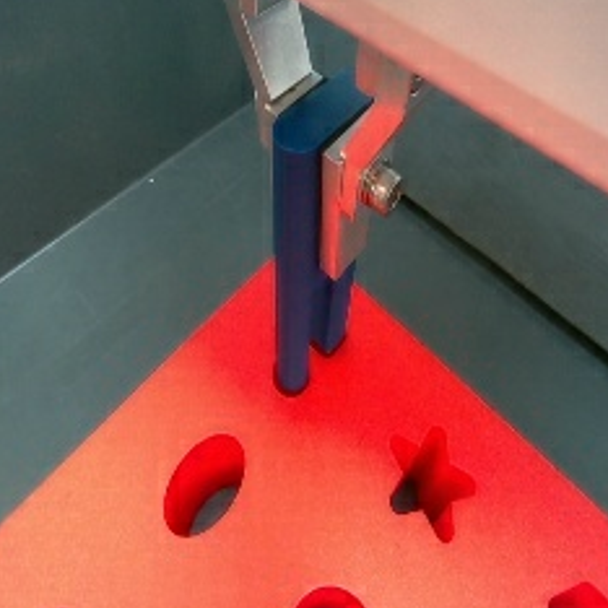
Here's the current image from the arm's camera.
[request] What distance separates the surface at (68, 489) from the camera?
[reply] ~16.2 cm
[request] depth check: the surface at (313, 367) beyond the surface at (528, 601)?
[reply] yes
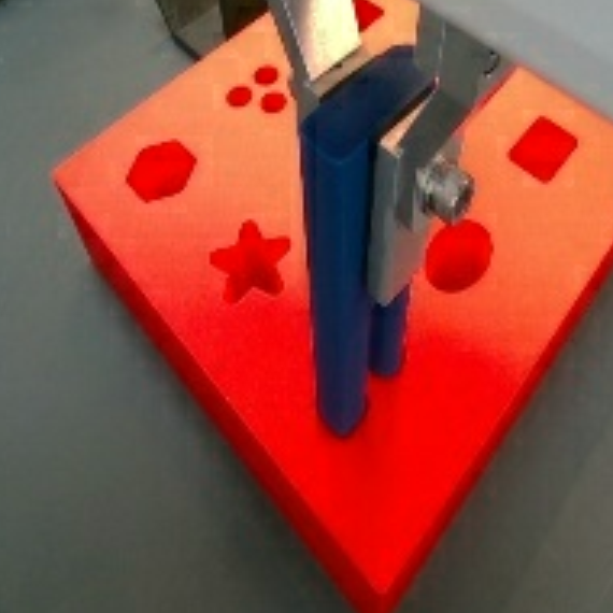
[request] What distance separates the surface at (4, 191) from the camera?
[reply] ~33.9 cm
[request] depth check: the surface at (575, 382) beyond the surface at (427, 343)?
[reply] yes
